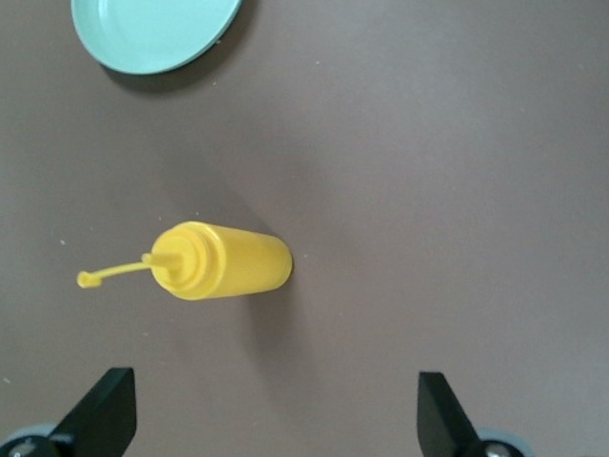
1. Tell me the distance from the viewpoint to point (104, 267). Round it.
19 inches
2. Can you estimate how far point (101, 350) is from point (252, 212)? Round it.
8 inches
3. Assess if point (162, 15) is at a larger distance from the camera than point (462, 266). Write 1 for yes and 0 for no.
1
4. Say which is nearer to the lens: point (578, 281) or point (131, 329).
point (578, 281)
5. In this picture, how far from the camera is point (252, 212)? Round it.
17 inches
